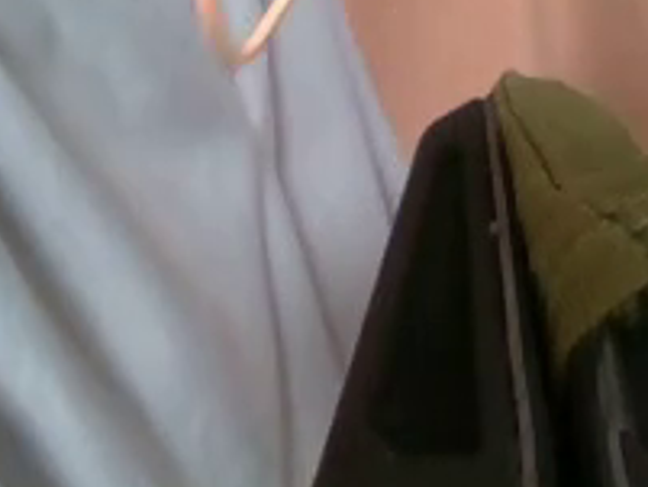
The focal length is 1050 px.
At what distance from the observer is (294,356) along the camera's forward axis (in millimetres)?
579

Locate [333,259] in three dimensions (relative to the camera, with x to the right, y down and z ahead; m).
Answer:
(0.007, 0.008, 0.617)

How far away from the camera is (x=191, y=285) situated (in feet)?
1.542

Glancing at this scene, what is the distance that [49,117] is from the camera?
37.0 centimetres

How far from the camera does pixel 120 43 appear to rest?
1.333 ft

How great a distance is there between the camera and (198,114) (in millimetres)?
467

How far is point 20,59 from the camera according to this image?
13.80 inches

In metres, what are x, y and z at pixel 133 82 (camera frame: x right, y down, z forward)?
(-0.073, -0.063, 0.417)

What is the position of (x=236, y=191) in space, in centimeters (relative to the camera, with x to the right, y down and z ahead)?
(-3.9, -2.5, 50.2)

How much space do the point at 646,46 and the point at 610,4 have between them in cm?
6.4

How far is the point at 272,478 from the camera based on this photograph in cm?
55.8

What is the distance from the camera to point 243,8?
1.601ft

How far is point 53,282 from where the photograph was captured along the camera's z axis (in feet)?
1.248

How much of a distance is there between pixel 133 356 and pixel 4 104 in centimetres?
12.9
